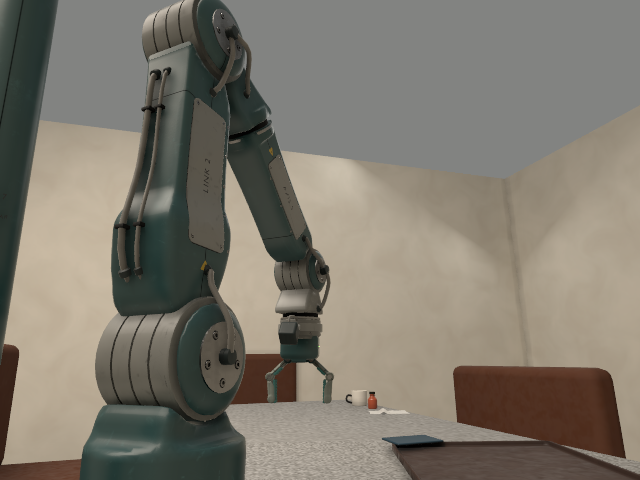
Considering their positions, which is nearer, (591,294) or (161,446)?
(161,446)

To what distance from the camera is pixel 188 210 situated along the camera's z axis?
44.0 cm

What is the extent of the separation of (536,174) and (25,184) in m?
4.60

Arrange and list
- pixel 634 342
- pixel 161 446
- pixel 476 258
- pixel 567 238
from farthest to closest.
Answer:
pixel 476 258 > pixel 567 238 > pixel 634 342 > pixel 161 446

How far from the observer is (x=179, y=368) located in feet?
1.27

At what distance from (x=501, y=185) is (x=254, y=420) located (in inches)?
143.25

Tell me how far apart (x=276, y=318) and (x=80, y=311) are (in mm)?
1424

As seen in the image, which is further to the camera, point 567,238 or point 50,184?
point 567,238

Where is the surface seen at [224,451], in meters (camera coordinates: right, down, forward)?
(-0.084, 0.186, 0.396)

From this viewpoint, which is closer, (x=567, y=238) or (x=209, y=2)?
(x=209, y=2)

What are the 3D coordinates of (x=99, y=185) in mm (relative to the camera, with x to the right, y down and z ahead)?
(-1694, -419, 3467)

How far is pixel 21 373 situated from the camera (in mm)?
3017

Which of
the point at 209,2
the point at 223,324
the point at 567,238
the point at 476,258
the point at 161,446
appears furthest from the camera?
the point at 476,258

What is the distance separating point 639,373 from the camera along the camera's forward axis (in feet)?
10.64

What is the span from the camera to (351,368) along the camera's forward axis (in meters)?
3.72

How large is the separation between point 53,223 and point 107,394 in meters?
3.39

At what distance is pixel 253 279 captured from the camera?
3653 mm

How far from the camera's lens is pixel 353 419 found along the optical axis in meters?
2.17

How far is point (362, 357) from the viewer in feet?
12.38

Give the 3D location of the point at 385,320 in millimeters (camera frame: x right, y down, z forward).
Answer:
(569, 699, 3920)

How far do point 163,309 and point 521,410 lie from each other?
7.571 ft

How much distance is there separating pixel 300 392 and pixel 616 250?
2.68 metres

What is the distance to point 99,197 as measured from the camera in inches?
135.65
